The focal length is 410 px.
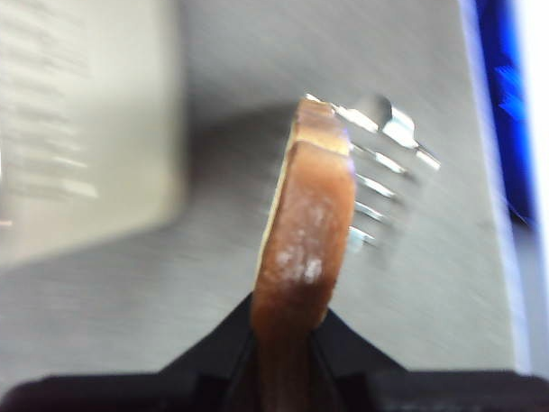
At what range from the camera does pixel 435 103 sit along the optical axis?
282 millimetres

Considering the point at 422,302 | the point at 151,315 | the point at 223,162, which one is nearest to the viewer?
the point at 422,302

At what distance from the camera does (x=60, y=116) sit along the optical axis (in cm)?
22.5

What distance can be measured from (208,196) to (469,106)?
0.710ft

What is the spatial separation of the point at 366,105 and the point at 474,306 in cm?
16.5

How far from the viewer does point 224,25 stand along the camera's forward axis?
328 mm

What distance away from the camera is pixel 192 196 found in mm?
370

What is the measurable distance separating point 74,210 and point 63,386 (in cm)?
20.5

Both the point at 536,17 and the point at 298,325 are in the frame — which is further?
the point at 536,17

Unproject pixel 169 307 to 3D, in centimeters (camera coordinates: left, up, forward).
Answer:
(10.3, -9.9, 40.1)

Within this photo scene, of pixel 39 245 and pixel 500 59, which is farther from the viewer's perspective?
pixel 500 59

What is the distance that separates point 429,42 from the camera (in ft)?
0.91

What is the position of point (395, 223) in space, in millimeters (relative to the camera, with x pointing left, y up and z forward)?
(-90, -13, 304)

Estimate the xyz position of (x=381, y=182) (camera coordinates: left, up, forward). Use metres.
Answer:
(-0.080, 0.017, 0.304)

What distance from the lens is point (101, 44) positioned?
9.74 inches

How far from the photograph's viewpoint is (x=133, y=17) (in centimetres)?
27.2

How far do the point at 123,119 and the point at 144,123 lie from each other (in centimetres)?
2.1

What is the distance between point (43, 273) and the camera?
45.9 cm

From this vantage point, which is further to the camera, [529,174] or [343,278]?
[343,278]

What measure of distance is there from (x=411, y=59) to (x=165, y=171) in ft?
0.64

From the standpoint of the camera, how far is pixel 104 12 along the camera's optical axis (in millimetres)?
248

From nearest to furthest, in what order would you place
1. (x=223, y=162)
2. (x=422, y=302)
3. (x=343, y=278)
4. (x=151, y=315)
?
(x=422, y=302), (x=343, y=278), (x=223, y=162), (x=151, y=315)

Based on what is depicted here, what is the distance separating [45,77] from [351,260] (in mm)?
235
